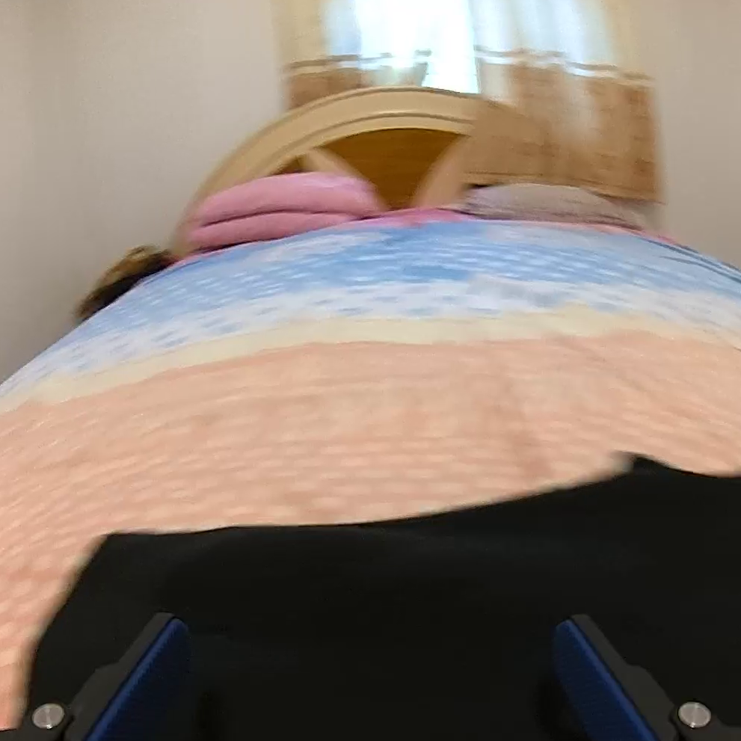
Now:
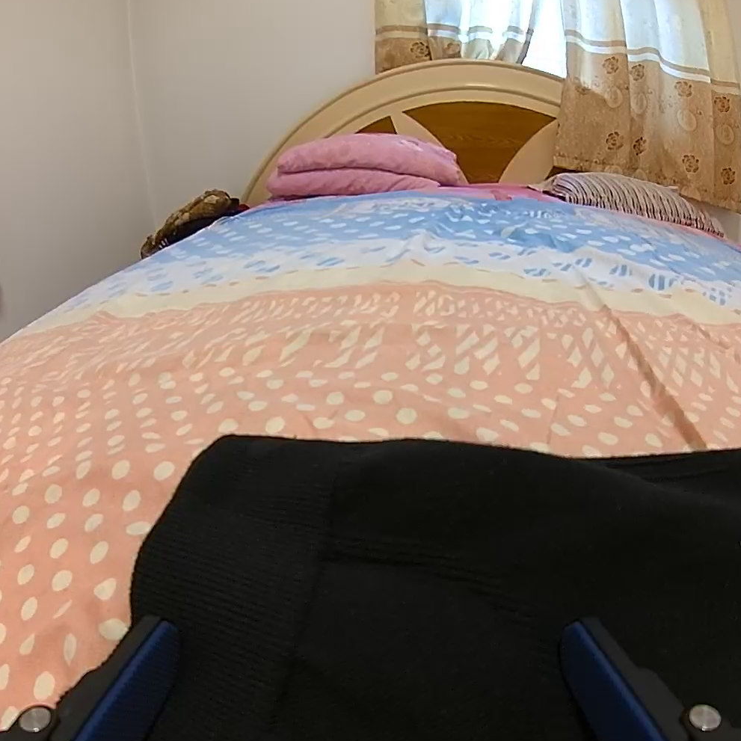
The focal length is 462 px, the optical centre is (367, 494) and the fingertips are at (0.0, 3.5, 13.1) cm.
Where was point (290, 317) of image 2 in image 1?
[187, 396]
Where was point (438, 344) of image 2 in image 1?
[314, 410]
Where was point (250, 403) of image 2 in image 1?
[147, 491]
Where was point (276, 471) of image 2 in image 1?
[163, 556]
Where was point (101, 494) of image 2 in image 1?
[31, 584]
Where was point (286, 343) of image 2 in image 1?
[182, 425]
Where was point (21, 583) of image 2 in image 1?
out of view
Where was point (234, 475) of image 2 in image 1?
[122, 563]
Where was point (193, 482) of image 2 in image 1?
[86, 576]
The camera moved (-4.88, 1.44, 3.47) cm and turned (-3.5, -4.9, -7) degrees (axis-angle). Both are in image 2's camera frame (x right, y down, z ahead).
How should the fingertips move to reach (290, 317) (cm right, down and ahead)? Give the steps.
In image 1: (187, 396)
Lens distortion: too large to triangulate
Depth ≈ 32.4 cm
Right of the camera ≈ -5.7 cm
Down from the camera ≈ -13.3 cm
From the fingertips = (right, down, depth) − fingertips = (-5.7, -13.3, 32.4) − (0.0, 3.5, 13.1) = (-5.7, -16.8, 19.3) cm
Between the fingers? no
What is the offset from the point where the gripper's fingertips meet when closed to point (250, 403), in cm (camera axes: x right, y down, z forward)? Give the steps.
In image 1: (147, 491)
Lens distortion: too large to triangulate
Depth ≈ 22.7 cm
Right of the camera ≈ -5.9 cm
Down from the camera ≈ -4.7 cm
From the fingertips = (right, down, depth) − fingertips = (-5.9, -4.7, 22.7) − (0.0, 3.5, 13.1) = (-5.9, -8.2, 9.6) cm
Between the fingers? no
